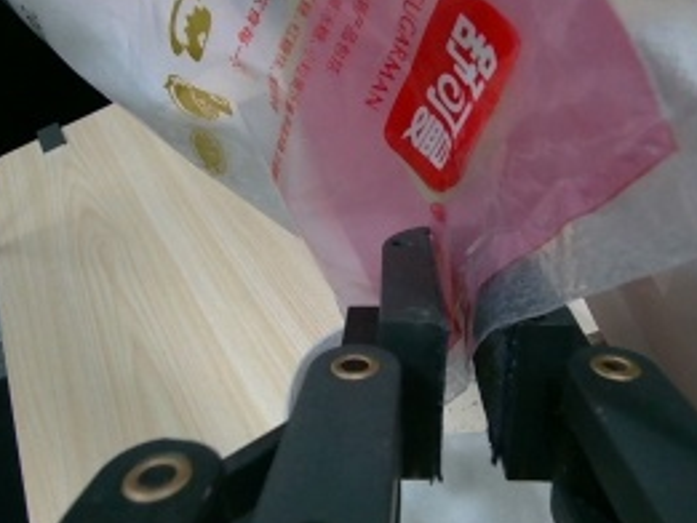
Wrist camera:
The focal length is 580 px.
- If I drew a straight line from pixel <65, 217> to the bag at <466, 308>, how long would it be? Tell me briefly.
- Roughly 41.6cm in a straight line.
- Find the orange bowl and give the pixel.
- I don't see any orange bowl in this image.
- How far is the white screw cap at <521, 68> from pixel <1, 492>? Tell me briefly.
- This photo doesn't show any white screw cap.
